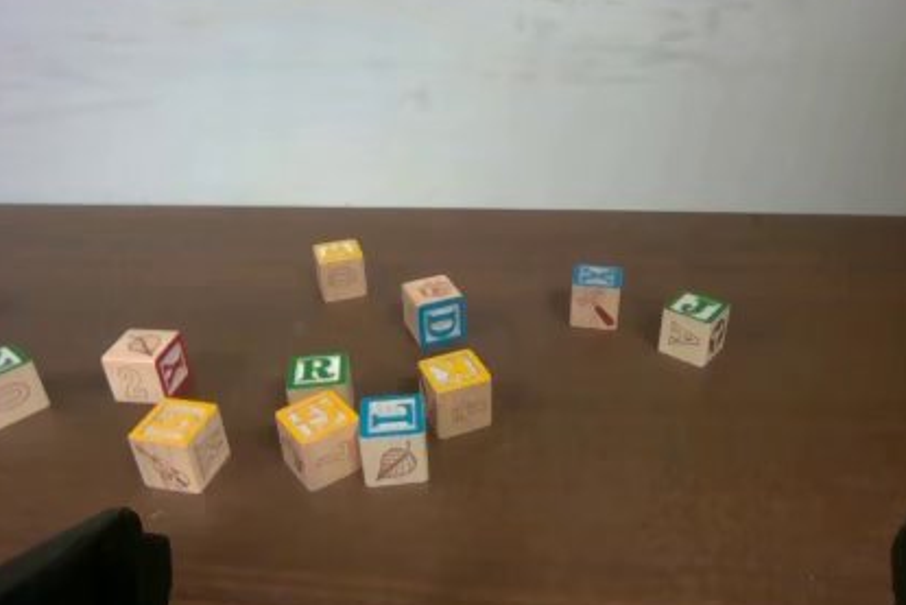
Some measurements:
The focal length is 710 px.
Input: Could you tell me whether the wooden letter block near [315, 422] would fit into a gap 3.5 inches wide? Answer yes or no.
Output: yes
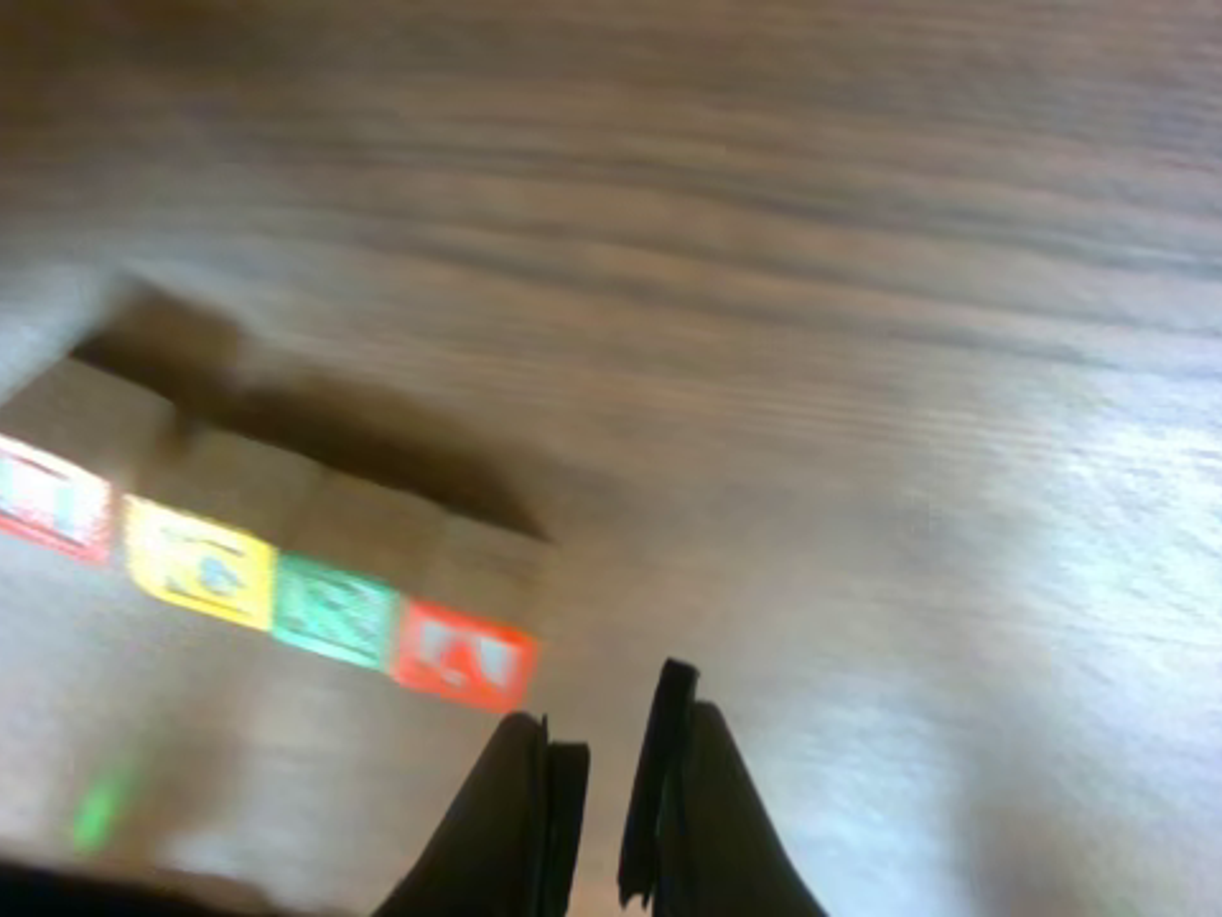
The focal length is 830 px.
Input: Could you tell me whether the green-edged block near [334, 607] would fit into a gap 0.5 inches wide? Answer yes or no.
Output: no
